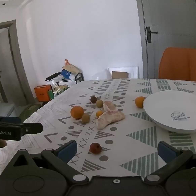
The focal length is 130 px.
A grasp on the red fruit at (x=95, y=148) requires a jaw opening of about 1.1 in.
The distance between the lens and the orange chair at (x=189, y=65) is 30.0 in.
Along the camera's viewing axis, the red fruit at (x=95, y=148) is 10.1 in out.
